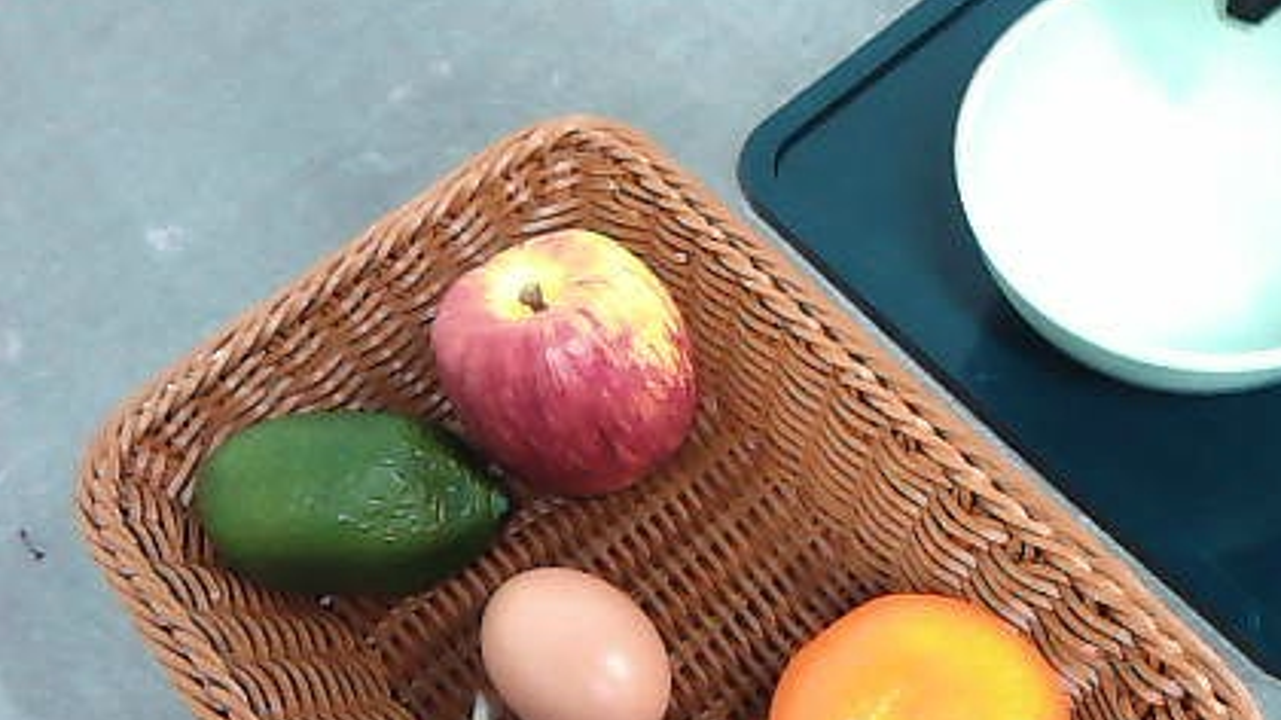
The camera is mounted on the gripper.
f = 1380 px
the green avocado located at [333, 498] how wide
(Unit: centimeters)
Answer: 5.0 cm
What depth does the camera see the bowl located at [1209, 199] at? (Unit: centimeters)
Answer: 45.0 cm
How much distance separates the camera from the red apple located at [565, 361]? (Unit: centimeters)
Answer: 37.3 cm
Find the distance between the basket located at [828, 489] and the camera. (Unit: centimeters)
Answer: 40.9 cm
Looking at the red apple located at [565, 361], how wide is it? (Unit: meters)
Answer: 0.067 m
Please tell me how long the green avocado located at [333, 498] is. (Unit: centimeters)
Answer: 8.5 cm
